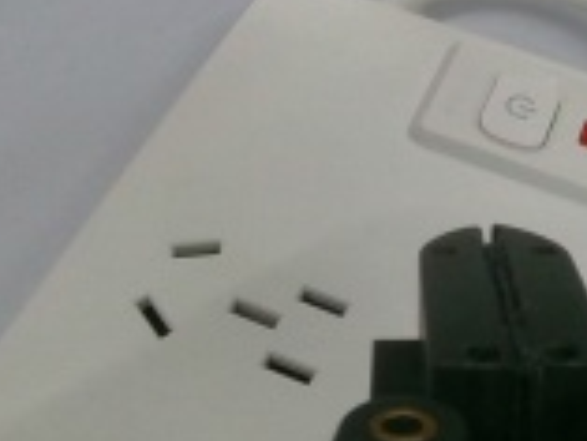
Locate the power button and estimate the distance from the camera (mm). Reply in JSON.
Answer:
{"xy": [510, 110], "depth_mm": 151}

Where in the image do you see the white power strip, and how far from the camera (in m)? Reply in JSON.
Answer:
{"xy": [229, 345], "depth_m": 0.128}

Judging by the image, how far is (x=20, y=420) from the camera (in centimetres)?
12.3

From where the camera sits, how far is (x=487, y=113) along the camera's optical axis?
5.91 inches

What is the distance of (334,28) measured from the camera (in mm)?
167

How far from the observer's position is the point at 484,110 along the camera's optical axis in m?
0.151

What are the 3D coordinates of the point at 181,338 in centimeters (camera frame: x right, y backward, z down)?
(-1.7, -13.0, 1.8)

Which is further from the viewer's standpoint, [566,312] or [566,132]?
[566,132]

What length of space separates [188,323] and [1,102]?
8.8cm

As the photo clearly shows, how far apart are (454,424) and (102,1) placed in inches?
6.57

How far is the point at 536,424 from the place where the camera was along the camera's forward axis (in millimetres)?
75

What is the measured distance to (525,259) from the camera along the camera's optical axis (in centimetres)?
9.5

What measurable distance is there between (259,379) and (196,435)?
12 mm

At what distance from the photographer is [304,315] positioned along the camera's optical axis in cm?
13.1

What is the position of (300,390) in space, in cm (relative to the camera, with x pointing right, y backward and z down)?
(0.1, -12.4, 2.6)

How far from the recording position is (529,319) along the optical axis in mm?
83

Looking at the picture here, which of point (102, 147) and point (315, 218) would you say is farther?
point (102, 147)

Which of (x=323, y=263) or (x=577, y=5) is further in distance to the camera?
(x=577, y=5)
